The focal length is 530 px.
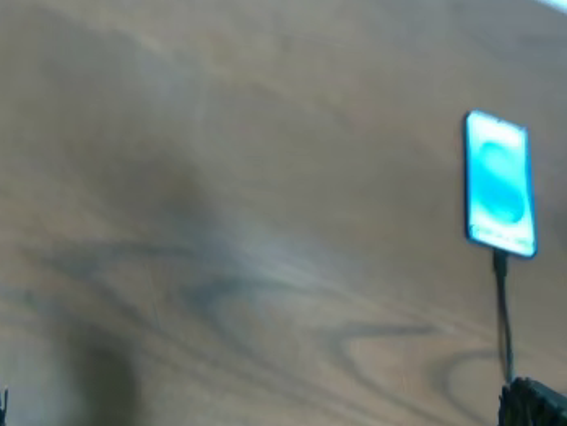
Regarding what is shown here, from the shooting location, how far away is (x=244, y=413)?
371 millimetres

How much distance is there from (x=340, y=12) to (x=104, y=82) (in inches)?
11.22

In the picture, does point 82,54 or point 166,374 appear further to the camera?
point 82,54

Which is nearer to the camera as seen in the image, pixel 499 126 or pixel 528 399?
pixel 528 399

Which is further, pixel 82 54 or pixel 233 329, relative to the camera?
pixel 82 54

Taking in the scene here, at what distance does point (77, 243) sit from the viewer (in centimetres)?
38.1

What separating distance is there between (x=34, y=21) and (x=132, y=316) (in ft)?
0.909

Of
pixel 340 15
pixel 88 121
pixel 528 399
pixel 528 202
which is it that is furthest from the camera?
pixel 340 15

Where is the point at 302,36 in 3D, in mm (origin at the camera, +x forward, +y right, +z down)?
(557, 19, -184)

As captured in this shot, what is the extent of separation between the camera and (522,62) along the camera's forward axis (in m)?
0.671

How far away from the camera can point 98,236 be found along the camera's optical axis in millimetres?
388

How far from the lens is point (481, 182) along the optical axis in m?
0.541

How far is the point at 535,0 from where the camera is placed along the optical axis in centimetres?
74.7

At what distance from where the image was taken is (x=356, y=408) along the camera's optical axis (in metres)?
0.402

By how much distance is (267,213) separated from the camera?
0.448 metres

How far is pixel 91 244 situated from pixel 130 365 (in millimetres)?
94

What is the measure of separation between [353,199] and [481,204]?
0.136 metres

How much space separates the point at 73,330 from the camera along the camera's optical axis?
35.4 cm

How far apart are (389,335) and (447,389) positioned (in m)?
0.063

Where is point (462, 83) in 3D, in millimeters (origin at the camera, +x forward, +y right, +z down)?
(614, 202, -147)

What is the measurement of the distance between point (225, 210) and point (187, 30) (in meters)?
0.194

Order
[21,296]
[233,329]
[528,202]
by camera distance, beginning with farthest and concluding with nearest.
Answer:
1. [528,202]
2. [233,329]
3. [21,296]

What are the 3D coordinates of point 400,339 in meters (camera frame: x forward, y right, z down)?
(0.441, 0.096, 0.104)
